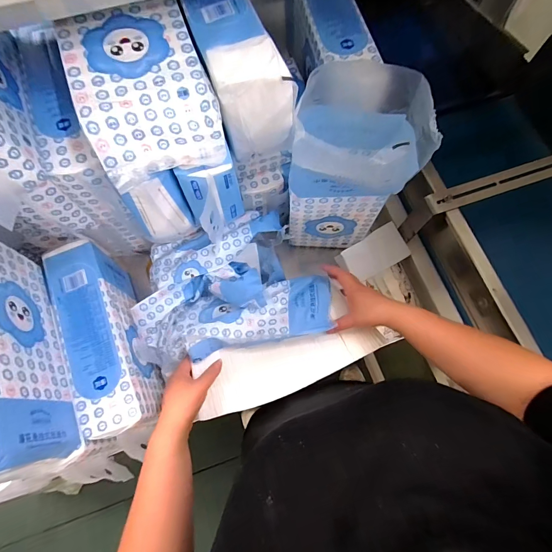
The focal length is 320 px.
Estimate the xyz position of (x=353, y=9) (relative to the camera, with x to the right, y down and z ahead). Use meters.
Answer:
(0.126, -0.431, 0.525)

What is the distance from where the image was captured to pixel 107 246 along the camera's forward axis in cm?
66.4

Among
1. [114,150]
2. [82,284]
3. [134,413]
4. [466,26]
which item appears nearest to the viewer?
[114,150]

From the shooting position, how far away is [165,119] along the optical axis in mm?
390

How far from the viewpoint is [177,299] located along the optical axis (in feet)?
2.040

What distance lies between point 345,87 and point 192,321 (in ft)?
1.482

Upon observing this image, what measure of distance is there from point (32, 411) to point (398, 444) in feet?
1.374

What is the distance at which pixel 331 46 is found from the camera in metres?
0.504

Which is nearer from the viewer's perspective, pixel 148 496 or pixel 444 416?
pixel 444 416

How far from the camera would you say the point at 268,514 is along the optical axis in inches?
9.67

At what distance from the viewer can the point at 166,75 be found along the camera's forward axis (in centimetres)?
38.8

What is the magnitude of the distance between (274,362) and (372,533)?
375 millimetres

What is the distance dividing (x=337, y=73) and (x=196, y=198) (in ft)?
0.883

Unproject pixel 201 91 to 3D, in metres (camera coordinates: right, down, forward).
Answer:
(-0.090, -0.224, 0.395)

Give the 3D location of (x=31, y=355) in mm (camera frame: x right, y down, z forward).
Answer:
(-332, 108, 441)

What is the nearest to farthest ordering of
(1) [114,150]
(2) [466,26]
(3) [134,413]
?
1. (1) [114,150]
2. (3) [134,413]
3. (2) [466,26]

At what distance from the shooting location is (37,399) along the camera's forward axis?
1.359 feet

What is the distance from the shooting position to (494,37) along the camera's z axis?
0.815 m

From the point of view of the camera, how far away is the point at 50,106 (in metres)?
0.469

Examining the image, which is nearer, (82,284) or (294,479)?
(294,479)

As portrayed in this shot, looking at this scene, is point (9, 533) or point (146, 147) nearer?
point (146, 147)

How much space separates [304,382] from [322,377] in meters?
0.032

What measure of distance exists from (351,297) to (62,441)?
473 mm
